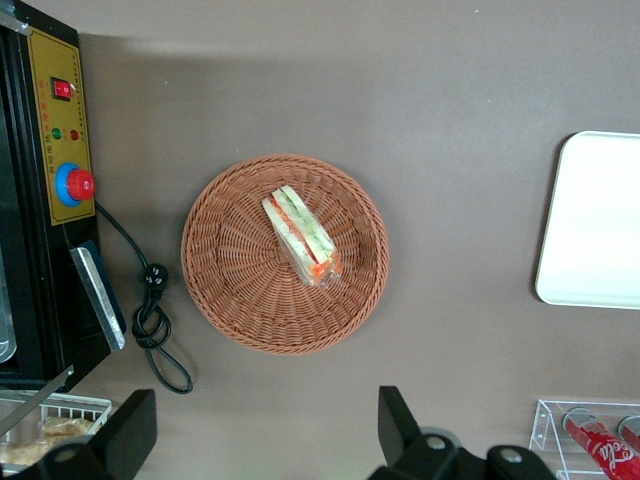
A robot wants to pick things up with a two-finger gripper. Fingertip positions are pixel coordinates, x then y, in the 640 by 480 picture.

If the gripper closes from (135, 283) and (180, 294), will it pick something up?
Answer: Yes

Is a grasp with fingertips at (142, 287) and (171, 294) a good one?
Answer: Yes

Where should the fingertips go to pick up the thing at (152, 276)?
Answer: [[135, 285], [174, 304]]

